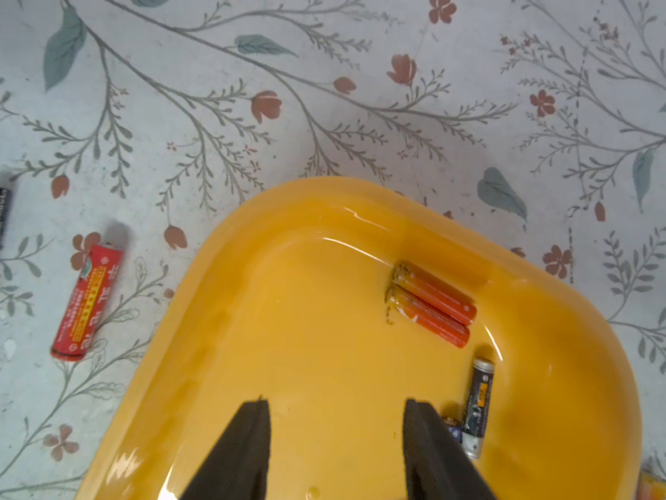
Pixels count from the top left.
Of pixel 235,494 and pixel 554,354, the one nearer the lens is pixel 235,494.
The yellow storage box at 301,327 lies at roughly 19 centimetres from the camera.
The camera is separated from pixel 353,15 by 19 centimetres.
A string stretched from pixel 235,494 to the yellow storage box at 301,327 would measure 11 centimetres.
From the lens, pixel 103,336 is about 18 centimetres away.
